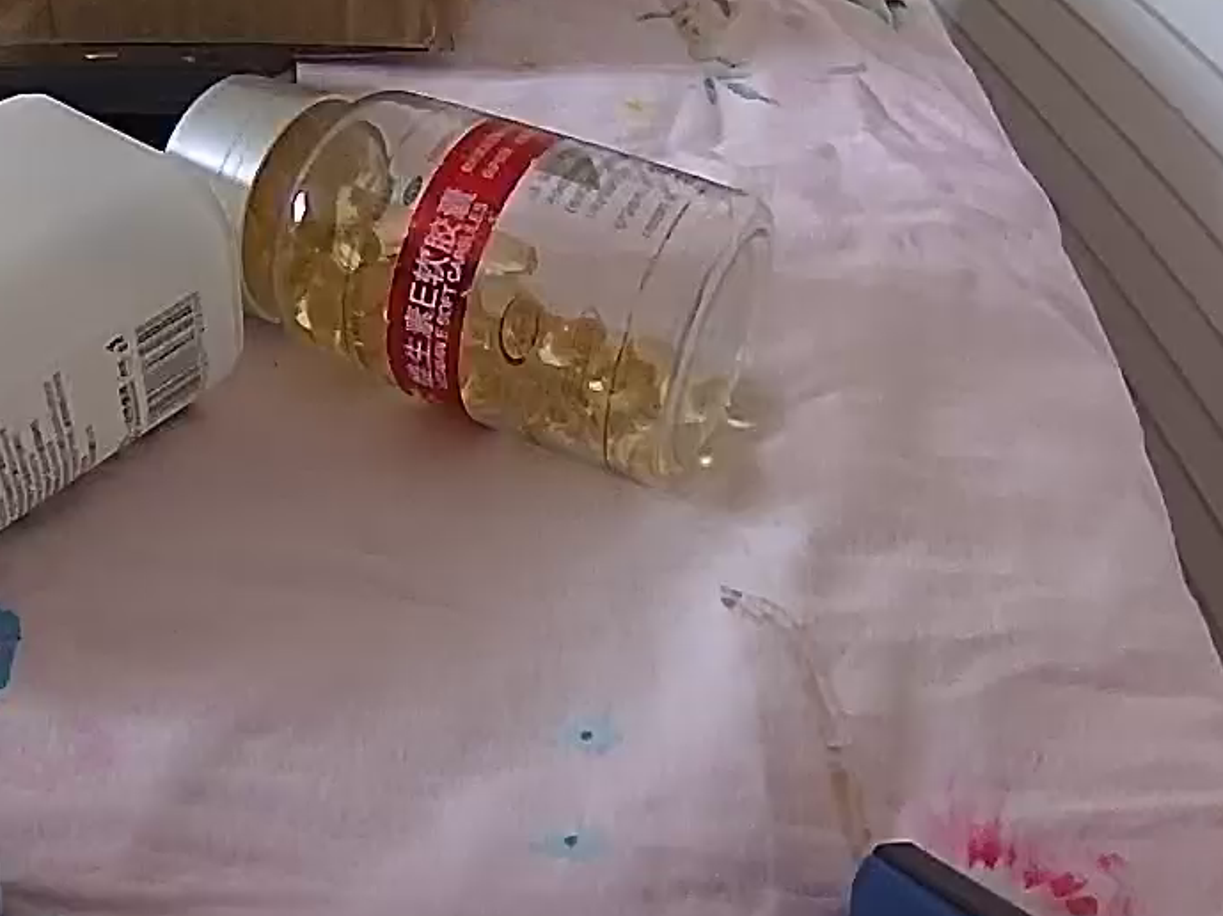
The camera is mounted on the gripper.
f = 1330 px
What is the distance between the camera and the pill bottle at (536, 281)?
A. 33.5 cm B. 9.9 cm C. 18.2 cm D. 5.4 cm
C.
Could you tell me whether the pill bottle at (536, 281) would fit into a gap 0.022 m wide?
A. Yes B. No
B.
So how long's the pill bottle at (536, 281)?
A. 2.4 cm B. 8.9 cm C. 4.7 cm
B.
